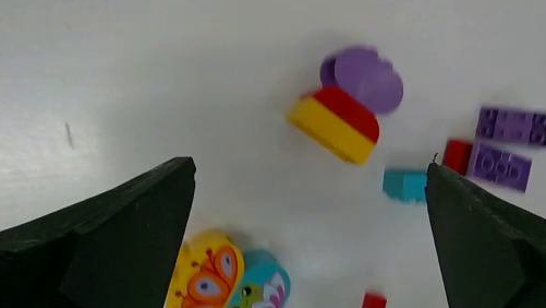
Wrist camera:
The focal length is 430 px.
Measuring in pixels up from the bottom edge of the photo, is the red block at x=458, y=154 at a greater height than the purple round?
no
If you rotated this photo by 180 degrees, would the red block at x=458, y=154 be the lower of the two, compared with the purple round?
no
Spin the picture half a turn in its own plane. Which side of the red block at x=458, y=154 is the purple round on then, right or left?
right
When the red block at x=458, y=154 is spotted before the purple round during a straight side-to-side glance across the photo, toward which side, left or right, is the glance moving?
left
